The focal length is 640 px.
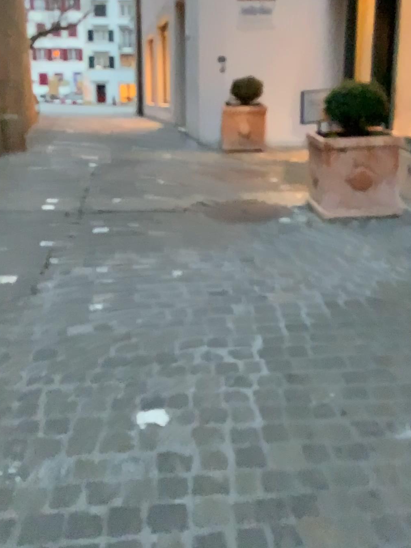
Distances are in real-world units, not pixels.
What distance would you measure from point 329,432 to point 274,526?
0.47 m

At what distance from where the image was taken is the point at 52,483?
6.13 ft

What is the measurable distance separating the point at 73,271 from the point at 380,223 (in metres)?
2.08

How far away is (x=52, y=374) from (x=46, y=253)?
1490 mm

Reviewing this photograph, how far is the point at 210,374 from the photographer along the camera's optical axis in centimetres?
244

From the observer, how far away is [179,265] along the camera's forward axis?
11.7 feet

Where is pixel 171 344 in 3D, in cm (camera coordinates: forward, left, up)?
(267, 14, -29)

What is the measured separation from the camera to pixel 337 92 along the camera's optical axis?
177 inches

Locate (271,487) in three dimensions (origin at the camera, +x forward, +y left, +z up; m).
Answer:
(1.84, -0.18, -0.59)

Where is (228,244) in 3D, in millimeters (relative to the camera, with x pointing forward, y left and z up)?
(3937, -143, 185)

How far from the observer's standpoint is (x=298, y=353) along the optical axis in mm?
2583

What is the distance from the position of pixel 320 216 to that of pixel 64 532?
3199 mm

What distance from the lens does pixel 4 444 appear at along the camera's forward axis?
205 cm

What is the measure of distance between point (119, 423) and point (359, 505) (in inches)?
31.5

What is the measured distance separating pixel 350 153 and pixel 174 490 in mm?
3027

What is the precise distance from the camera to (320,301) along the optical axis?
3.05 m

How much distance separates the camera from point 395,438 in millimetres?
2056

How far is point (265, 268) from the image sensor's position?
3.50m
